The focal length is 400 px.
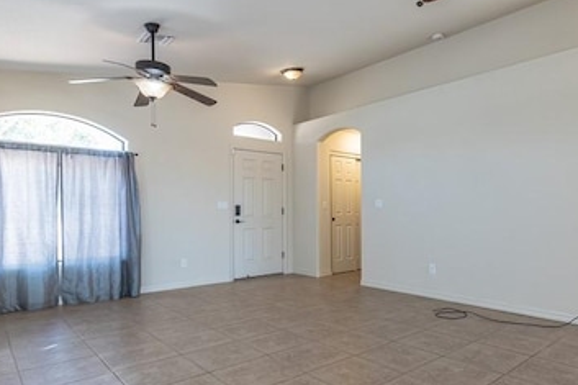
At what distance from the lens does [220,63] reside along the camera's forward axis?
516cm

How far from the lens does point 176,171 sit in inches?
238

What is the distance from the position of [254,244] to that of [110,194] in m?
2.27

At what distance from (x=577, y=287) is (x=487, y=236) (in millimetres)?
1015

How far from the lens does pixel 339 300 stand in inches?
190

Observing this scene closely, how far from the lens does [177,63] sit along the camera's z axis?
5.05 m

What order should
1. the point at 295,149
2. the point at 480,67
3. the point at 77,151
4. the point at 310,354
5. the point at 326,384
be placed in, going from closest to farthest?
1. the point at 326,384
2. the point at 310,354
3. the point at 480,67
4. the point at 77,151
5. the point at 295,149

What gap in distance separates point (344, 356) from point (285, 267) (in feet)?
13.3

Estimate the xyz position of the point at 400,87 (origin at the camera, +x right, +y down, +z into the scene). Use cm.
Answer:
(158, -143, 536)

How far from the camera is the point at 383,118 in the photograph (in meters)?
5.49

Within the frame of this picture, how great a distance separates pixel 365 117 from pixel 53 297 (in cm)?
461

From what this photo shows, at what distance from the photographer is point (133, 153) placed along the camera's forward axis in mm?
5670

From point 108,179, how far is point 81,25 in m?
2.15

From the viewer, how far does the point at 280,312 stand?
4413mm

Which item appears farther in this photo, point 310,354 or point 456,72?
point 456,72

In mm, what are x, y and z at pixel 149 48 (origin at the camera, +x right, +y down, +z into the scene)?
(-1379, -1476, 4444)

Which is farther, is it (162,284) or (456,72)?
(162,284)

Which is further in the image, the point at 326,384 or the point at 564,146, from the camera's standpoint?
the point at 564,146

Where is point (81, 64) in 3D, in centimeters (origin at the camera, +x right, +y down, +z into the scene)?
(-225, -141, 491)

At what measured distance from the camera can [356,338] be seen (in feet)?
11.1

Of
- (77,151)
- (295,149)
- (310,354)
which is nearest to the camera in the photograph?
(310,354)

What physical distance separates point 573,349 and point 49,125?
6.02 metres

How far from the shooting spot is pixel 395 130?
17.4 ft
